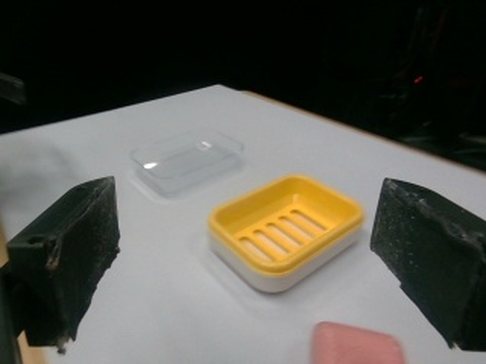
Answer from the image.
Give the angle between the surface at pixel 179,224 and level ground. roughly 0°
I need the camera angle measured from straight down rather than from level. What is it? roughly 58°
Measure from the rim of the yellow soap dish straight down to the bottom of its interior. roughly 2.8 centimeters
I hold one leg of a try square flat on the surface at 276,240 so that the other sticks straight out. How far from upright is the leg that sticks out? roughly 6°
